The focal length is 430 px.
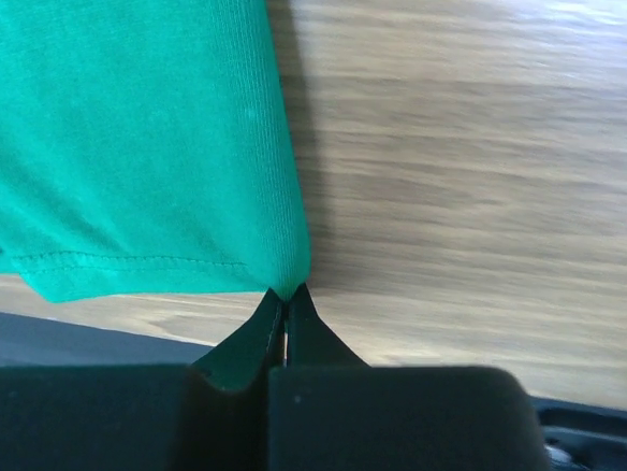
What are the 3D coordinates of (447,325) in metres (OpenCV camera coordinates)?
(0.048, 0.032, 0.152)

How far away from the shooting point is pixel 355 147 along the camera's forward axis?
0.098 meters

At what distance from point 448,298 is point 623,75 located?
80mm

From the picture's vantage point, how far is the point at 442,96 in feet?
0.279

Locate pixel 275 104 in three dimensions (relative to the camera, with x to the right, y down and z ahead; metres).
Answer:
(-0.008, -0.028, 0.090)

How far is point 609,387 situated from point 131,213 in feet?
0.627

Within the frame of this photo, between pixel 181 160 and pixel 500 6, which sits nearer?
pixel 500 6

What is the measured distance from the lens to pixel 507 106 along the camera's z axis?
0.084 metres

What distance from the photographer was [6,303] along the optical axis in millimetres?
208

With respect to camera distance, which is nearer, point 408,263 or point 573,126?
point 573,126

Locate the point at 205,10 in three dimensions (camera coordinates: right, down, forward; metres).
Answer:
(-0.020, -0.041, 0.077)

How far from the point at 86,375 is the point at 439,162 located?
0.276 ft

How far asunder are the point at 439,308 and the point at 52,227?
0.445 ft

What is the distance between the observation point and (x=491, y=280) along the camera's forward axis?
128 millimetres

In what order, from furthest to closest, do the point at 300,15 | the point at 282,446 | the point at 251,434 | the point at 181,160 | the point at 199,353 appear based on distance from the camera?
the point at 199,353 → the point at 181,160 → the point at 300,15 → the point at 251,434 → the point at 282,446

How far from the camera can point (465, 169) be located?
9.8 cm

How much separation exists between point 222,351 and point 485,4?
0.081 m

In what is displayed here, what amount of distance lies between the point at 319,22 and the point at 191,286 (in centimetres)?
10.6

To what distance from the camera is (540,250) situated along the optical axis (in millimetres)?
115

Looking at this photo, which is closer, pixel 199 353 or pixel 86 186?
pixel 86 186

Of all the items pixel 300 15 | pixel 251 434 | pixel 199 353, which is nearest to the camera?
pixel 251 434

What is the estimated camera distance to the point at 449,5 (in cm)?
7.2

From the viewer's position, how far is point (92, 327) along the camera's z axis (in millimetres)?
211
